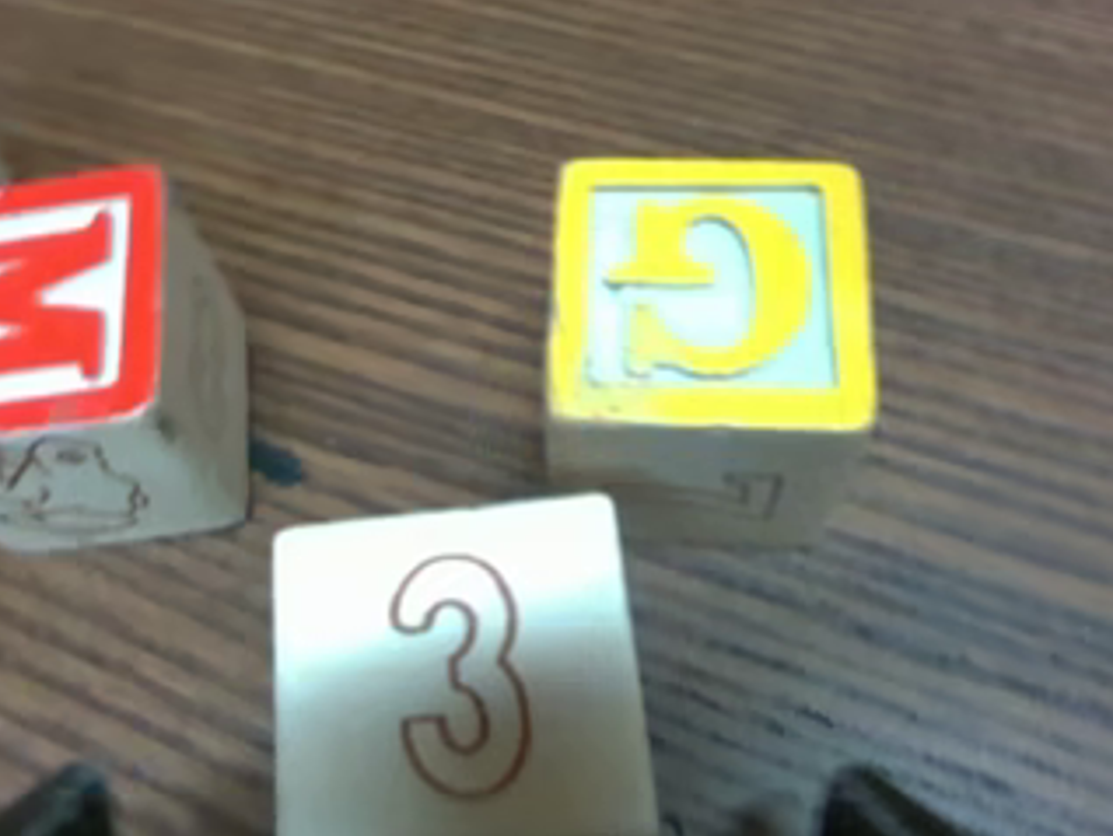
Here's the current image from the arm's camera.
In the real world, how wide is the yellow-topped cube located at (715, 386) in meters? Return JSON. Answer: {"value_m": 0.029}
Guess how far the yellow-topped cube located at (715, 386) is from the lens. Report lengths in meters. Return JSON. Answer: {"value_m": 0.102}
